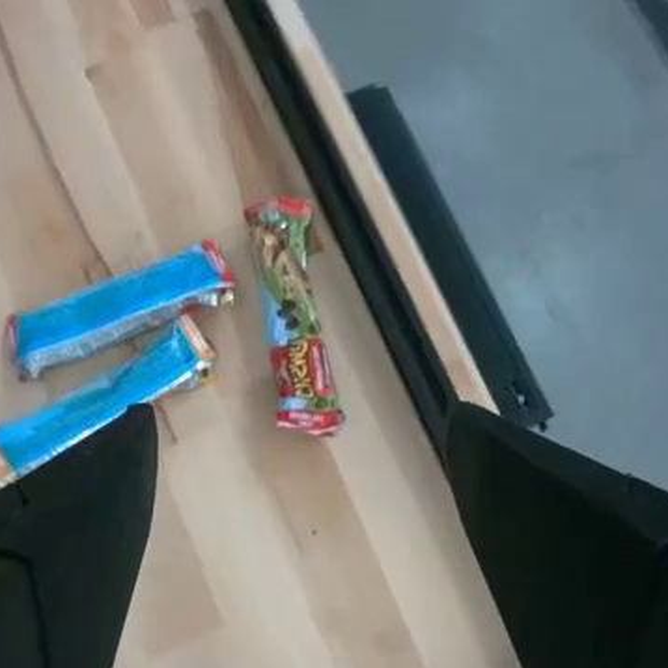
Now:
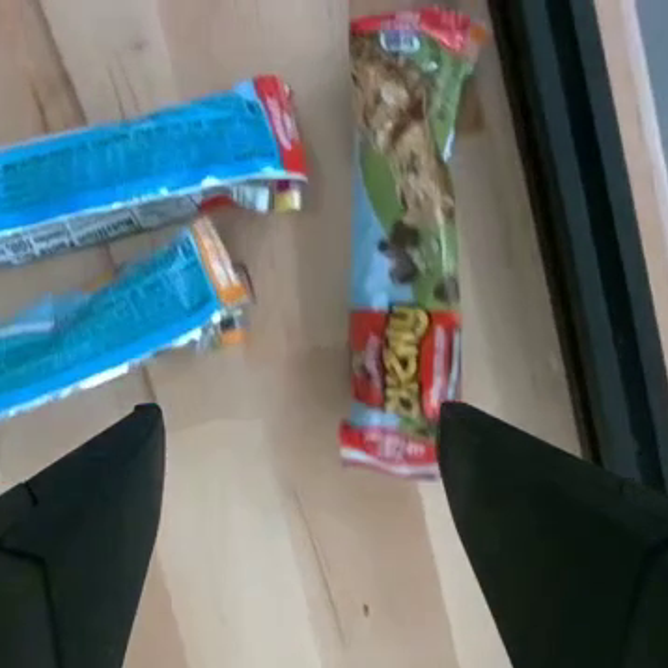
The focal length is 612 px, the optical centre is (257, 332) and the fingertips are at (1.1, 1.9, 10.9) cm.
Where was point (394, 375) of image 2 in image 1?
[297, 376]
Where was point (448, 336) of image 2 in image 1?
[319, 350]
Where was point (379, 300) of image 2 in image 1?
[282, 341]
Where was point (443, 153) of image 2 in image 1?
[301, 263]
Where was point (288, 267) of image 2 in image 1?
[233, 336]
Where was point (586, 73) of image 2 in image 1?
[362, 215]
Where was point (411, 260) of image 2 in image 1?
[293, 316]
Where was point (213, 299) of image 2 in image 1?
[195, 355]
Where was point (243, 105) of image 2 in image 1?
[197, 255]
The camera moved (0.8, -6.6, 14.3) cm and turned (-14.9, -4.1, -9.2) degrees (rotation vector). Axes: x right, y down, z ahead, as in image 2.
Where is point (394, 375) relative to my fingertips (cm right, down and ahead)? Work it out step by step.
In image 1: (297, 376)
Lens distortion: small
Corrected for the turn = (297, 376) rotated by (14.9, 4.1, 9.2) degrees = (347, 225)
Shift in y = 225 - 375 = -150 px
Pixels from centre = 225 - 332 = -107 px
Depth = (focal length × move down - pixels from centre × move ahead) / shift = (612 × (-6.6) - (-107) × 14.3) / (-150) = (-4039.2 - (-1530.1)) / (-150) = -2509.1 / (-150) = 16.7 cm
Right of the camera = (x - centre x) × depth / focal length = (394 - 257) × 16.7 / 612 = 3.7 cm
Down from the camera = (y - centre y) × depth / focal length = (375 - 332) × 16.7 / 612 = 1.2 cm
Offset = (right, down, depth) - fingertips = (3.7, 1.2, 16.7) - (1.1, 1.9, 10.9) = (2.6, -0.7, 5.8) cm
Between the fingers? no
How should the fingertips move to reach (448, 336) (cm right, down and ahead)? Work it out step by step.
In image 1: (319, 350)
Lens distortion: small
Corrected for the turn = (319, 350) rotated by (14.9, 4.1, 9.2) degrees = (375, 202)
Shift in y = 202 - 336 = -134 px
Pixels from centre = 202 - 332 = -130 px
Depth = (focal length × move down - pixels from centre × move ahead) / shift = (612 × (-6.6) - (-130) × 14.3) / (-134) = (-4039.2 - (-1859)) / (-134) = -2180.2 / (-134) = 16.3 cm
Right of the camera = (x - centre x) × depth / focal length = (448 - 257) × 16.3 / 612 = 5.1 cm
Down from the camera = (y - centre y) × depth / focal length = (336 - 332) × 16.3 / 612 = 0.1 cm
Offset = (right, down, depth) - fingertips = (5.1, 0.1, 16.3) - (1.1, 1.9, 10.9) = (4.0, -1.8, 5.4) cm
Between the fingers? no
